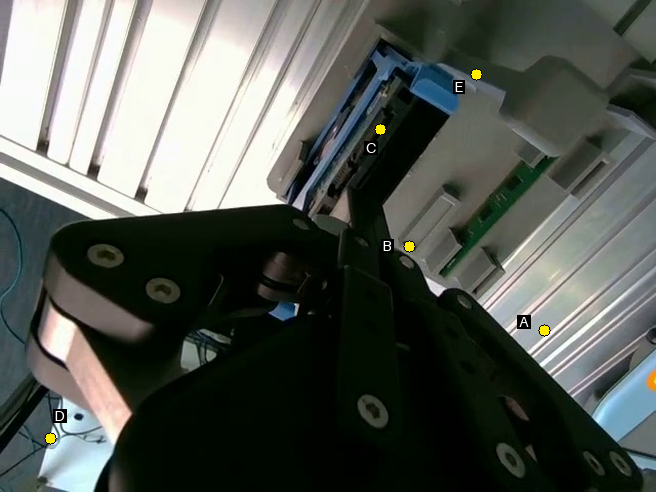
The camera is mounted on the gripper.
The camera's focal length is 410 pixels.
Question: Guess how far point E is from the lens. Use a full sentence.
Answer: The distance from the camera to point E is 20.4 cm.

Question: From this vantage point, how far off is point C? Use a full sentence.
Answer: Point C is at a depth of 14.7 cm.

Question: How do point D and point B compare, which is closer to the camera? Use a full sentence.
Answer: Measured from the camera, the closer of point D and point B is point B.

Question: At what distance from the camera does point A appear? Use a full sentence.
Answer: The distance between the camera and point A comes out to 39.4 cm.

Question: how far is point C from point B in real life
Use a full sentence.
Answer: Point B and point C are 19.4 cm apart.

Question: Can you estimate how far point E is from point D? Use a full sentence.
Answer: From point D to point E it is 212.2 cm.

